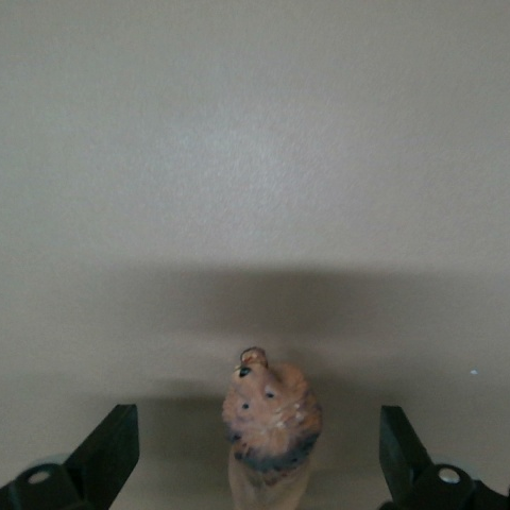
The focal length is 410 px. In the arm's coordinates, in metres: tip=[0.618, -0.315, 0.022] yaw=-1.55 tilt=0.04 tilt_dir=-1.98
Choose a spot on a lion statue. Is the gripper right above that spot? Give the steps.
Lion statue: at (267, 425)
Spot straight below the gripper: (260, 415)
Error right in the image ≈ 0.003 m
Error up in the image ≈ 0.014 m, after correcting for the viewing angle (in raw pixels, the point is below the landing spot)
Image right, in the arm's axes = (cos(yaw), sin(yaw)) = (cos(-1.55), sin(-1.55)) = (0.021, -1.000)
Image up, in the arm's axes = (-sin(yaw), cos(yaw)) = (1.000, 0.021)
Move = error right × image right + error up × image up = 0.003 × (0.021, -1.000) + 0.014 × (1.000, 0.021) = (0.014, -0.003) m
Goal = tip + move = (0.618, -0.315) + (0.014, -0.003) = (0.632, -0.318) m
Distance to move = √(0.014² + (-0.003)²) = 0.014 m
Lined up (within 0.02 m)? 0.014 < 0.02, so yes
